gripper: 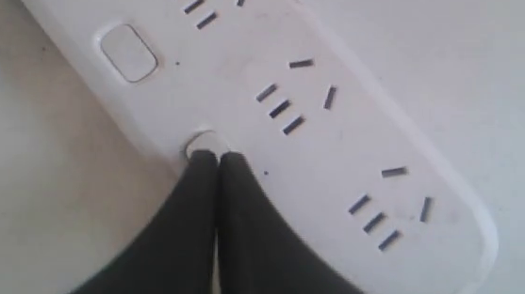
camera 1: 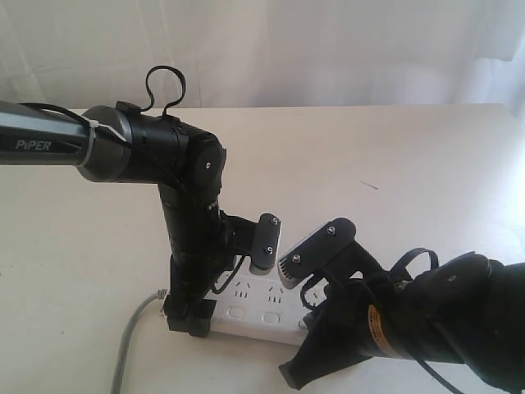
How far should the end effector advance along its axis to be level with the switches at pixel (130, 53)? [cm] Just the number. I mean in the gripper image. 3.4
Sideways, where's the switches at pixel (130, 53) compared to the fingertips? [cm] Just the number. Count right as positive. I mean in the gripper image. -2.7
